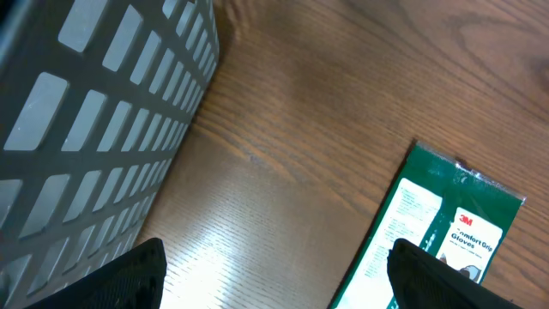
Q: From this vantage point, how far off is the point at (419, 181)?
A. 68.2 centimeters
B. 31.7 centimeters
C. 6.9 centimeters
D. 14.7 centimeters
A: B
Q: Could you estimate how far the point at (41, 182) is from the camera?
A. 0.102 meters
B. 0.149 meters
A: A
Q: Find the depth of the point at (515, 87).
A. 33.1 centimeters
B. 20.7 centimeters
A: A
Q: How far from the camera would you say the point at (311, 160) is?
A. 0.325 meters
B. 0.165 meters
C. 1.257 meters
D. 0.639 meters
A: A
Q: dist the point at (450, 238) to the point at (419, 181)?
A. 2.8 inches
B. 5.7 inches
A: A
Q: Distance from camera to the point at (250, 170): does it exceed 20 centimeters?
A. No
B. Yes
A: B
